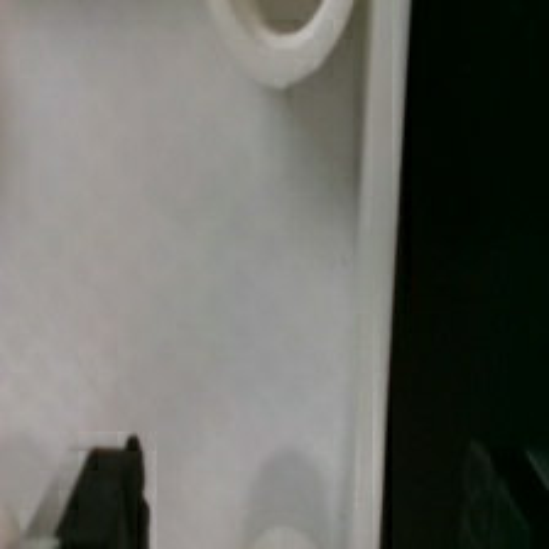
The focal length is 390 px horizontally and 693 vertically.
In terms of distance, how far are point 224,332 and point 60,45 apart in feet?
0.213

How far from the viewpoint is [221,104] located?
106mm

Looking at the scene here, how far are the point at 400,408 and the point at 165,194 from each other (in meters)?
0.074

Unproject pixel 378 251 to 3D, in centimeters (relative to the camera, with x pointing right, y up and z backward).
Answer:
(2.7, 0.3, -10.3)

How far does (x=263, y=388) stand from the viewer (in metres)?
0.120

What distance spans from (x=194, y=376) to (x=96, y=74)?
0.187 ft

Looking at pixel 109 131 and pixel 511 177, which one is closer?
pixel 511 177

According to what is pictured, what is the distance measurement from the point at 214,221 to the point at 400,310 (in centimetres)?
5.3

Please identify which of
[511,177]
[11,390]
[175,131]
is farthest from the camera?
[11,390]

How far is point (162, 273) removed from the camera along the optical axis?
0.117 meters

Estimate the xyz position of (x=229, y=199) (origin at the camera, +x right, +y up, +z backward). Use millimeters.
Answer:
(-14, 11, -111)

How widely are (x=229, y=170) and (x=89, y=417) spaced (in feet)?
0.226

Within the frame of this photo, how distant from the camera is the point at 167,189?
0.113 meters

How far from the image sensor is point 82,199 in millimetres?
116

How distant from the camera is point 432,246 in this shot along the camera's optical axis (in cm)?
9.3

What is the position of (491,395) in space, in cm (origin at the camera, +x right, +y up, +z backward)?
(5.3, -1.8, -9.7)

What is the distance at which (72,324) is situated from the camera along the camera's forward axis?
0.408 feet

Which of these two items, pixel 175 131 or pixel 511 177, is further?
pixel 175 131

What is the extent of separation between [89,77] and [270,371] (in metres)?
0.071

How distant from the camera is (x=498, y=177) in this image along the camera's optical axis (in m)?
0.088

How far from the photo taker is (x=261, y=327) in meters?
0.117

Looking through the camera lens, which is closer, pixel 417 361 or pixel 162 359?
pixel 417 361

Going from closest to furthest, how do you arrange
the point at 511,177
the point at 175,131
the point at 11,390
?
the point at 511,177 < the point at 175,131 < the point at 11,390
